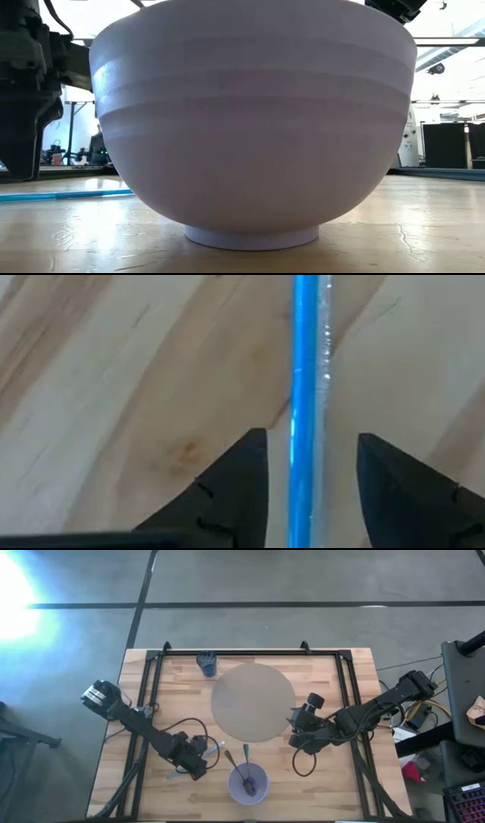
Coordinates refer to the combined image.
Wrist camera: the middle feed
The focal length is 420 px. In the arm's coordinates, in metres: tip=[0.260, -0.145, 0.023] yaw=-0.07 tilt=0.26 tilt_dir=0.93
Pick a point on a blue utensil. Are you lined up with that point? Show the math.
Blue utensil: pixel (307, 333)
Spot straight below the gripper: (306, 432)
Error right in the picture ≈ 0.000 m
Error up in the picture ≈ 0.029 m
Picture right, in the arm's axes = (cos(yaw), sin(yaw)) = (cos(-0.07), sin(-0.07)) = (0.998, -0.070)
Picture up, in the arm's axes = (-sin(yaw), cos(yaw)) = (0.070, 0.998)
Move = error right · picture right + error up · picture up = 0.000 · (0.998, -0.070) + 0.029 · (0.070, 0.998) = (0.002, 0.029) m
New position = tip + move = (0.260, -0.145) + (0.002, 0.029) = (0.262, -0.116) m
Length of the move = √(0.002² + 0.029²) = 0.029 m
Lined up (within 0.02 m)? 0.029 ≥ 0.02, so no
